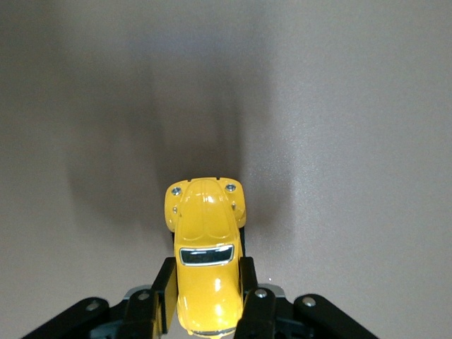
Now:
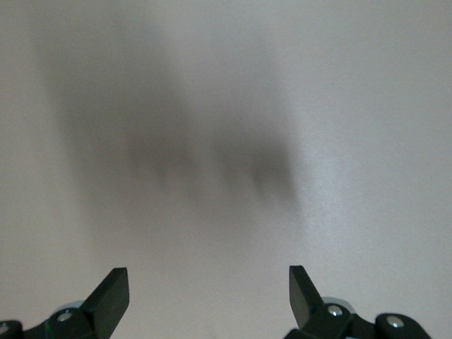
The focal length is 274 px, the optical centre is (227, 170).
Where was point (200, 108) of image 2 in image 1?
[310, 90]
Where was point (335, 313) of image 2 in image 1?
on the gripper
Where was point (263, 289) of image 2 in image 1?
out of view
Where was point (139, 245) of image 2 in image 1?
hidden
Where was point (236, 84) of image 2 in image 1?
[385, 65]
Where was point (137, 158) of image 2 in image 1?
[174, 149]
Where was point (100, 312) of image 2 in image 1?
on the gripper
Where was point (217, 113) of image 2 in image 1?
[338, 107]
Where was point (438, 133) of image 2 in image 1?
out of view
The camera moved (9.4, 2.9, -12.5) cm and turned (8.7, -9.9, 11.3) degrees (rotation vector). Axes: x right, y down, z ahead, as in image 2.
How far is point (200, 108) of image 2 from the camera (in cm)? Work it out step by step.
Match in image 1: (310, 90)
Lens distortion: small
With the camera's turn undone = (310, 90) rotated by (-8.7, 9.9, -11.3) degrees = (346, 110)
Shift in x = 346 - 200 = 146 px
Pixels from centre = 346 - 227 = 119 px
Depth = (focal length · move right - pixels from centre · move ahead) / shift = (274 · 9.4 - 119 · (-12.5)) / 146 = (2575.6 - (-1487.5)) / 146 = 4063.1 / 146 = 27.8 cm
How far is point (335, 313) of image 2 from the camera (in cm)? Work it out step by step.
Match in image 1: it moves with the camera, so can't triangulate
Estimated depth ≈ 10.1 cm
